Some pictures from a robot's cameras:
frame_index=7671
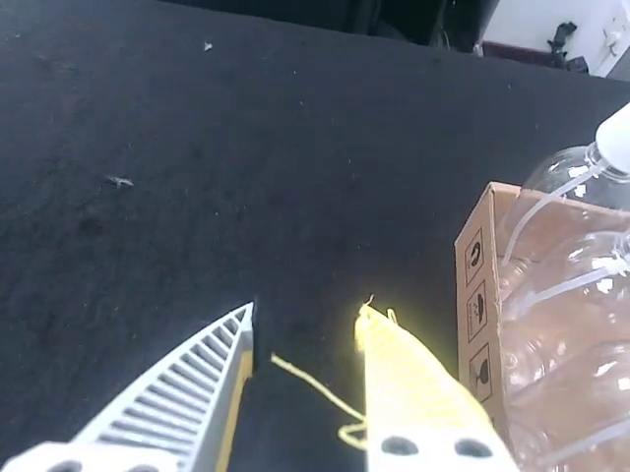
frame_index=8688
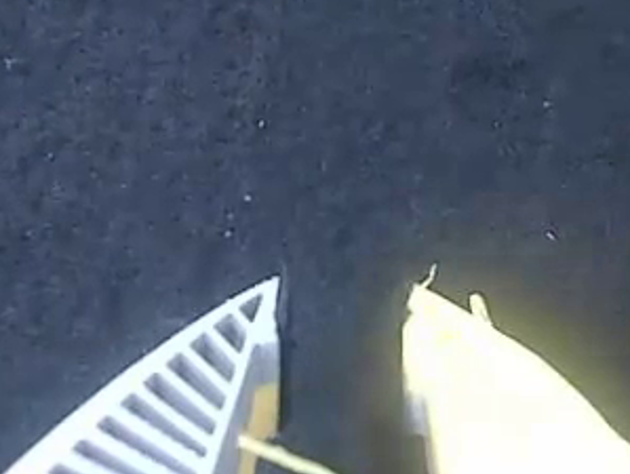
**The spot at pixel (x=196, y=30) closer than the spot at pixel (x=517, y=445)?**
no

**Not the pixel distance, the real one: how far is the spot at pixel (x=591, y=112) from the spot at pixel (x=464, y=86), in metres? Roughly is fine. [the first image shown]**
approximately 0.10 m

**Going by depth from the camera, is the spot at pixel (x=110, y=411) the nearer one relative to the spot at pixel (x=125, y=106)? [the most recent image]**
yes

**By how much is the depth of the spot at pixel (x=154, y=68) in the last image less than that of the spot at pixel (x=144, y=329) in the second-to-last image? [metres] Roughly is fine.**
0.05 m

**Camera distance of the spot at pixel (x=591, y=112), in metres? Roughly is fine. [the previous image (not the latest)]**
approximately 0.33 m

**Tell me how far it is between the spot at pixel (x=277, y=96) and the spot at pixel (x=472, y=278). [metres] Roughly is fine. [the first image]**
approximately 0.18 m

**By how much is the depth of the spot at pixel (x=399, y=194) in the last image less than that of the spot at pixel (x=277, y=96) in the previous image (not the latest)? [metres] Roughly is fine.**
0.15 m

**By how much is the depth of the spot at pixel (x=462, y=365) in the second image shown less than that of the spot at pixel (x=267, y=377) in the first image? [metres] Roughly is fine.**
0.09 m

